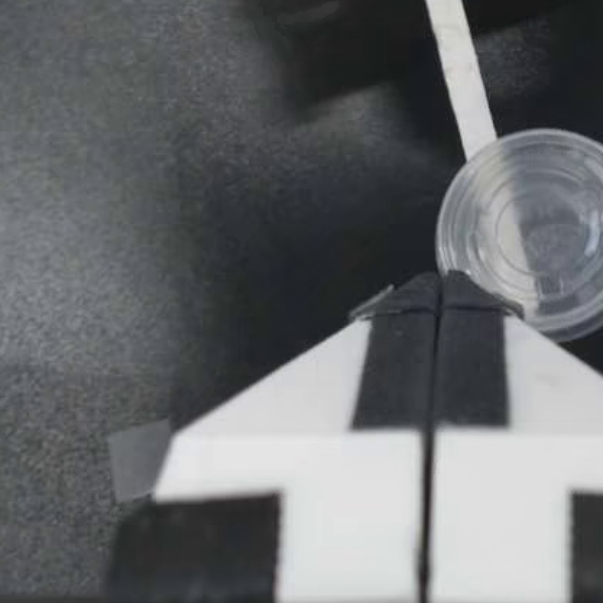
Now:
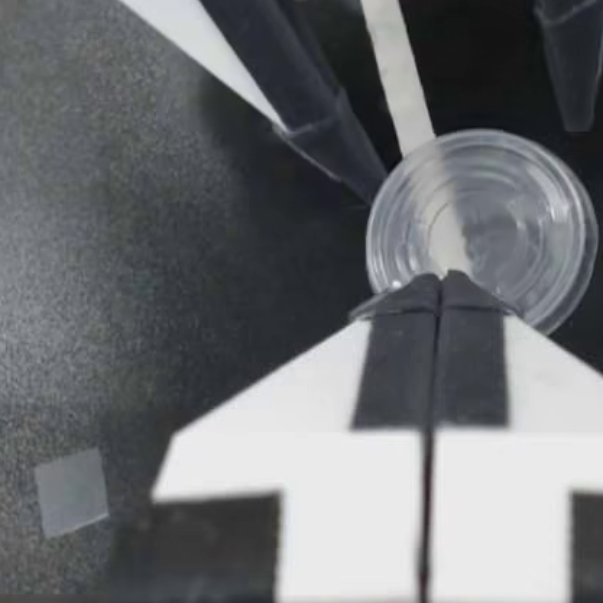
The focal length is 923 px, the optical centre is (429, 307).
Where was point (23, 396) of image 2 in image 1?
[98, 368]
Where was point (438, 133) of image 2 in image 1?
[501, 134]
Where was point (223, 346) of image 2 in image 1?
[290, 326]
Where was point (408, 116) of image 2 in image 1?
[471, 115]
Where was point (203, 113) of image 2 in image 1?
[274, 106]
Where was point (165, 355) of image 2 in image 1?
[234, 333]
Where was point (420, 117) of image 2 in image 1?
[482, 117]
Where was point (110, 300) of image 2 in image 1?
[182, 279]
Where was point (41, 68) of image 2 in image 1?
[118, 59]
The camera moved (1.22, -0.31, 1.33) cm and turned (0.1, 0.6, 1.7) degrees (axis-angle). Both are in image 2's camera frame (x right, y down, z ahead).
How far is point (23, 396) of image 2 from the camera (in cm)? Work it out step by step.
Match in image 1: (98, 368)
Lens distortion: small
Corrected for the turn = (98, 368) rotated by (-0.1, -0.6, -1.7) degrees = (89, 380)
Shift in x = 89 − 23 = 66 px
Pixels from centre = 89 − 429 = -340 px
Depth = (focal length × move right − pixels from centre × move ahead) / shift = (923 × 1.22 − (-340) × 1.33) / 66 = (1126.06 − (-452.2)) / 66 = 1578.26 / 66 = 23.9 cm
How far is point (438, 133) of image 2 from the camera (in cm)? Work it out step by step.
Match in image 1: (501, 134)
Lens distortion: small
Corrected for the turn = (501, 134) rotated by (-0.1, -0.6, -1.7) degrees = (486, 134)
Shift in x = 486 − 438 = 48 px
Pixels from centre = 486 − 429 = 57 px
Depth = (focal length × move right − pixels from centre × move ahead) / shift = (923 × 1.22 − 57 × 1.33) / 48 = (1126.06 − 75.81) / 48 = 1050.25 / 48 = 21.9 cm
